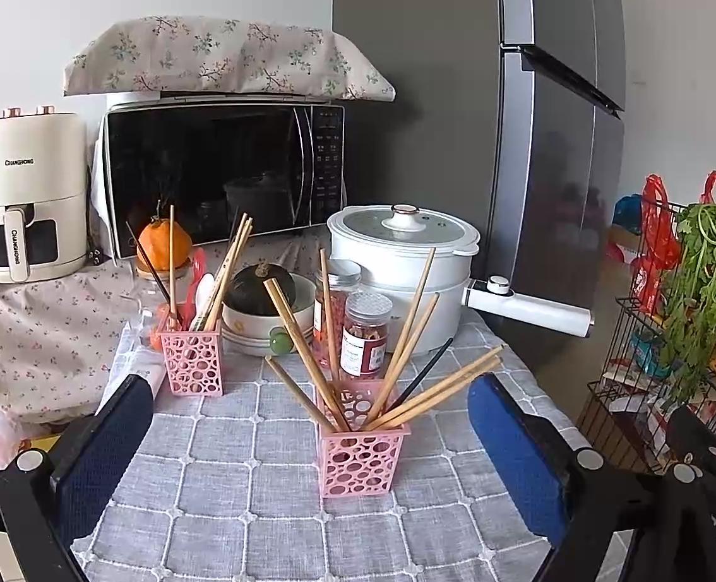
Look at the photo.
### What's the distance between the white pot at (x=401, y=269) and the counter at (x=250, y=553)? Answer in inches. No need to be exact.
About 15 inches.

### What's the distance between the air fryer at (x=29, y=206) and the microwave at (x=225, y=174)? Answer in inches. No need to be exact.
About 14 inches.

### What's the distance between the spot at (x=631, y=144) and the spot at (x=313, y=319)? Answer in inches. No need to be exact.
About 105 inches.

### What's the distance between the spot at (x=429, y=69) and the spot at (x=214, y=167)? Answer in inches. No need to be exact.
About 19 inches.

### What's the distance between the spot at (x=207, y=62) and the spot at (x=546, y=147)? Answer in inches. No need to be exact.
About 24 inches.

### In terms of distance to the camera, which is greater: the microwave at (x=225, y=174) or the spot at (x=59, y=494)?
The microwave at (x=225, y=174) sits farther back.

### Distance from camera to the spot at (x=631, y=144) minus distance to the air fryer at (x=29, y=206): what is it? Answer in inches. No need to be exact.
About 63 inches.

